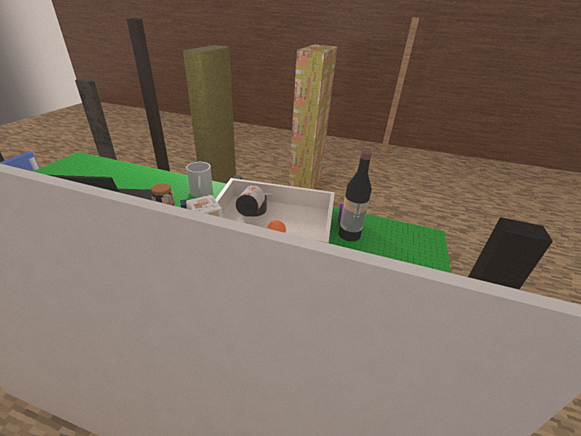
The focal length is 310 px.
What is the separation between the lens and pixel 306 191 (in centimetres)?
115.0

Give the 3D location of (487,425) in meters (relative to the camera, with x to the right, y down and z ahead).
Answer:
(0.299, 0.314, 0.468)

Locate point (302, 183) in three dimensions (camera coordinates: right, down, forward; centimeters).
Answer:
(11.3, -32.4, 289.7)

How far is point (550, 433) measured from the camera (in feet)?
4.629

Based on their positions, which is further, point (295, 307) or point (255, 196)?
point (255, 196)

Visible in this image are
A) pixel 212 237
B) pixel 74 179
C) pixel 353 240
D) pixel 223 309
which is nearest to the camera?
pixel 212 237

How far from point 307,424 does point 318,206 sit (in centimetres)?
71.6

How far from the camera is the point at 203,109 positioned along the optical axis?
2.329 m

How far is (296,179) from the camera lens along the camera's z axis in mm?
2891

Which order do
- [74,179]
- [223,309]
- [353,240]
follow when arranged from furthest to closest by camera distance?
[353,240]
[74,179]
[223,309]

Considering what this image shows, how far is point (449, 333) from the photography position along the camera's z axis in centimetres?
39.3

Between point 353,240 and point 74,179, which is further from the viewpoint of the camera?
point 353,240

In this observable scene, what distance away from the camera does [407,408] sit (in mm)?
508

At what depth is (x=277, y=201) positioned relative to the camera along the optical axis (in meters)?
1.198

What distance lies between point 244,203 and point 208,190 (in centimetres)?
30.0

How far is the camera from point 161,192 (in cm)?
101.8

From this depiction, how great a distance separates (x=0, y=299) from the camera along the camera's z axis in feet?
2.669

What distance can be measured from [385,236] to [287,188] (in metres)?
0.390

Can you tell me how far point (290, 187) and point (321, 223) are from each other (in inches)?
7.27

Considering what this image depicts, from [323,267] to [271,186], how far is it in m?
0.795

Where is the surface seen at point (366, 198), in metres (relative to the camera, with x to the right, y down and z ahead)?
(0.231, -0.059, 0.940)

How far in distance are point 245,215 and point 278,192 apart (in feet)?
0.755

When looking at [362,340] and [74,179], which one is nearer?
[362,340]
